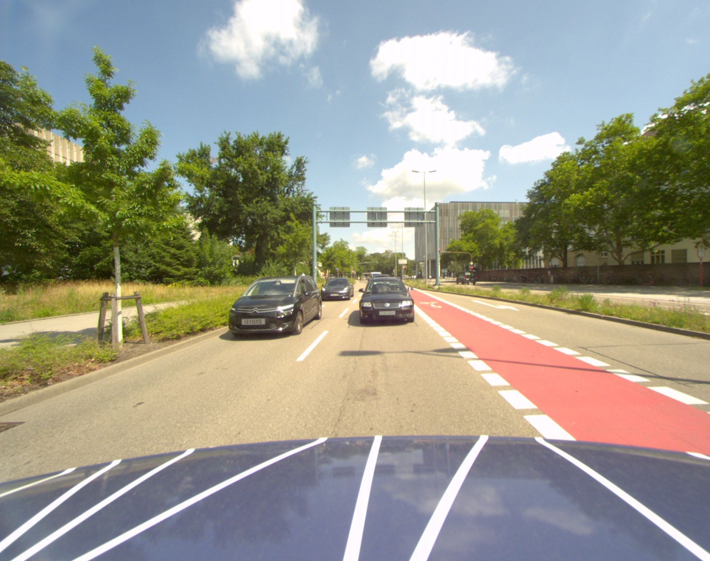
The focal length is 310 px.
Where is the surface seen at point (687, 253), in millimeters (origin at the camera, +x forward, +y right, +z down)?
(34891, 40504, -3305)

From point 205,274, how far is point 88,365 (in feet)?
76.4

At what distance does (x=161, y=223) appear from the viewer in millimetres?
6860

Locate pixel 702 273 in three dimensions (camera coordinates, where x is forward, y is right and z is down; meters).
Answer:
(22.02, 26.83, -0.58)

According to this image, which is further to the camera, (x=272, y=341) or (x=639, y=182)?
(x=639, y=182)

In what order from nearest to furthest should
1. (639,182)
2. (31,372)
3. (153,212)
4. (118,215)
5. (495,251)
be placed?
(31,372) → (118,215) → (153,212) → (639,182) → (495,251)

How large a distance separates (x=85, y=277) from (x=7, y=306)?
51.4 ft

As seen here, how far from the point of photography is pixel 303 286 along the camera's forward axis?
10.2 m

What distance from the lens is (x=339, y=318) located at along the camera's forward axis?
1228 centimetres

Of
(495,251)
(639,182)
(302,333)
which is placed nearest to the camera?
(302,333)

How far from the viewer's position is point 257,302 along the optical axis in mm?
8511

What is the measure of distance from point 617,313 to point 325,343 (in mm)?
9012

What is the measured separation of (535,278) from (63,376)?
168 ft

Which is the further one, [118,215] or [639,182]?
[639,182]

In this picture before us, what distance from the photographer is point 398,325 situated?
10.2 m

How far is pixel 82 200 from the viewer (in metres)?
6.57

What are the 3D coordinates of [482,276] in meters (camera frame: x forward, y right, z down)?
(62.87, 26.77, -0.84)

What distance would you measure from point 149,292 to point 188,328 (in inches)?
507

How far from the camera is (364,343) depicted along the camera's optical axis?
773 centimetres

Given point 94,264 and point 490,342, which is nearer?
point 490,342

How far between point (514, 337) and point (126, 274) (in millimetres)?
28622

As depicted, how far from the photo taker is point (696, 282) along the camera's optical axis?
2580cm

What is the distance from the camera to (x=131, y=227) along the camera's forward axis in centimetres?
646
